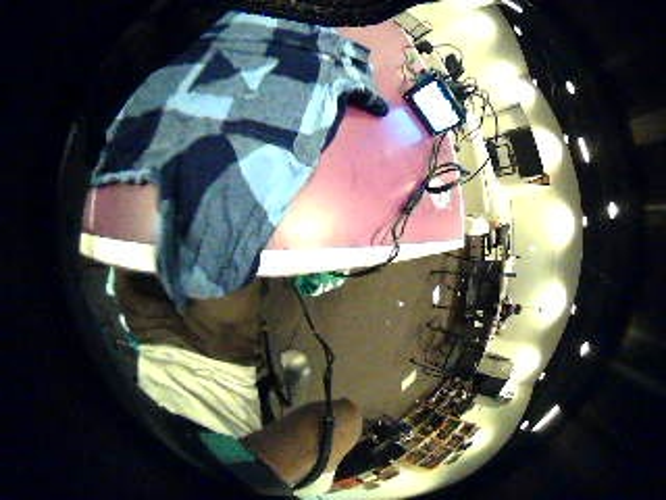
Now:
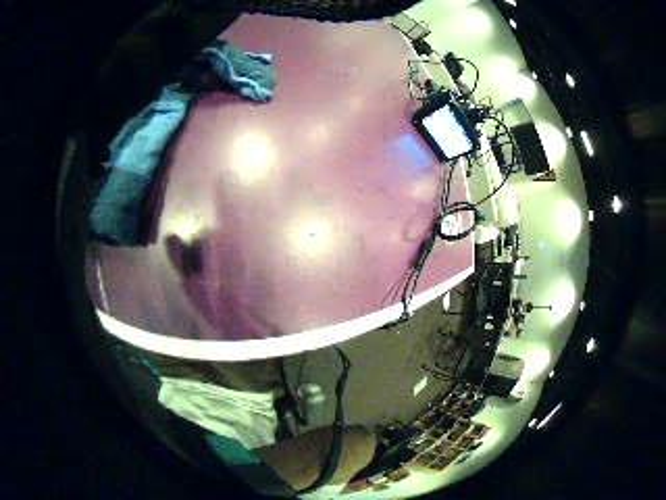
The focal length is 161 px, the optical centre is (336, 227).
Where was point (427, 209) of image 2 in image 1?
[416, 168]
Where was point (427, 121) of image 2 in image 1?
[417, 97]
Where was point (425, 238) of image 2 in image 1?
[413, 190]
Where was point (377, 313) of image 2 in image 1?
[367, 250]
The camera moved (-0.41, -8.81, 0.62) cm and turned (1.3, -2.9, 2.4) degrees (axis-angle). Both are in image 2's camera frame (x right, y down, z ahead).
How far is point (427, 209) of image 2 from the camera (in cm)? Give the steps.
Match in image 1: (416, 168)
Lens distortion: too large to triangulate
Depth by eye ~ 29.0 cm
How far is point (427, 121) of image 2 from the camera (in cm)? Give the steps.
Match in image 1: (417, 97)
Lens distortion: too large to triangulate
Depth by eye ~ 28.9 cm
